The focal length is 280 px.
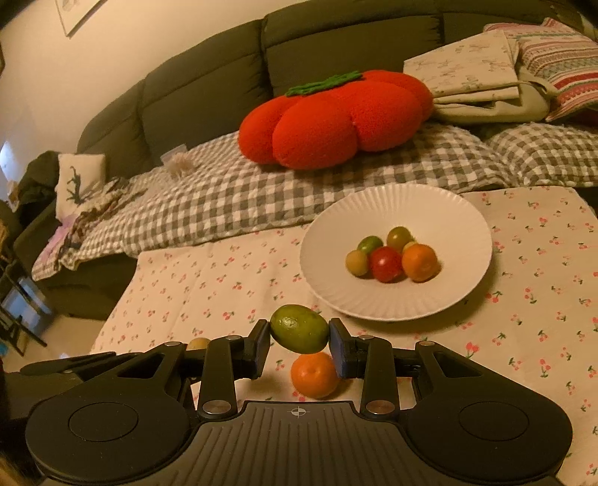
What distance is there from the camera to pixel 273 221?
0.42 meters

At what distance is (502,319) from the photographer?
20.7cm

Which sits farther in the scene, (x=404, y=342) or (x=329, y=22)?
(x=329, y=22)

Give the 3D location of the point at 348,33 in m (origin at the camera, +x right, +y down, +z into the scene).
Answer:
(0.146, -0.676, 0.629)

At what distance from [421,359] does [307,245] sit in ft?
0.82

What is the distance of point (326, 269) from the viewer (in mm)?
299

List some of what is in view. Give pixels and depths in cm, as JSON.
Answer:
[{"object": "green lime", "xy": [300, 334], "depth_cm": 12.6}]

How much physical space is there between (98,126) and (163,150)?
0.49 meters

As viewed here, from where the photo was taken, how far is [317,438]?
4.8 centimetres

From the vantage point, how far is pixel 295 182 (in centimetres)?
42.5

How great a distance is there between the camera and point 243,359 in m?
0.10

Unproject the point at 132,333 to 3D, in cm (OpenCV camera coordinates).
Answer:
(-25.7, 11.5, 36.2)

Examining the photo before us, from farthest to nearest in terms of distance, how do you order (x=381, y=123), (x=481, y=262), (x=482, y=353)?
(x=381, y=123)
(x=481, y=262)
(x=482, y=353)

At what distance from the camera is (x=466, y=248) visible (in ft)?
0.83

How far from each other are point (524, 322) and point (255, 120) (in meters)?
0.46

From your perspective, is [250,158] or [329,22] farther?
[329,22]

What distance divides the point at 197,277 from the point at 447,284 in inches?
13.67

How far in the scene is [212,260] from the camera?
43.4 cm
